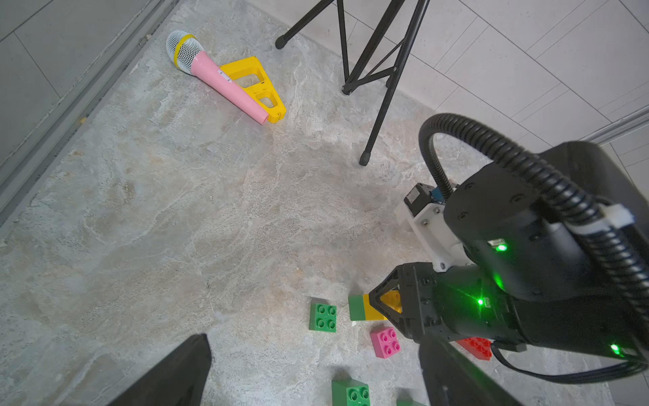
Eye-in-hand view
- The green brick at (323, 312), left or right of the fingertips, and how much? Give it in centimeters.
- 1.2 centimeters to the right
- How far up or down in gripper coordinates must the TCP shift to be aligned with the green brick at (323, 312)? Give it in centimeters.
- 15.9 centimeters down
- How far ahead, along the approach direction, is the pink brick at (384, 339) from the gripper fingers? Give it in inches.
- 6.0 inches
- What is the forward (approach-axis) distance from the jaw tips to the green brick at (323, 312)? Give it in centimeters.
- 15.2 centimeters
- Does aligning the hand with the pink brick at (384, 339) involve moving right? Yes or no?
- Yes
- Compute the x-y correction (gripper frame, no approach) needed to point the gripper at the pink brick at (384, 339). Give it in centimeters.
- 10.1 centimeters to the right, 21.2 centimeters down
